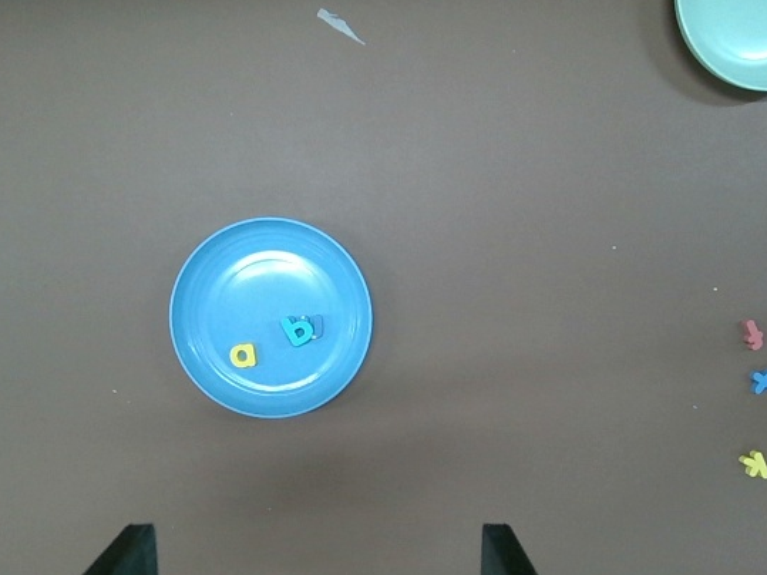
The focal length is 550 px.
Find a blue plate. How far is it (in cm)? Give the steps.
Pixel: (269, 271)
Opposite edges: (170, 318), (373, 318)
Span in the image = 373 − 170 = 203 px
Physical span ≈ 19.8 cm
Distance from the camera = focal length × physical span / span in the image = 550 × 19.8 / 203 = 53.6 cm
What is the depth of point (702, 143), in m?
0.566
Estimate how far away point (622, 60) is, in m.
0.553
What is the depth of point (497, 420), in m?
0.586
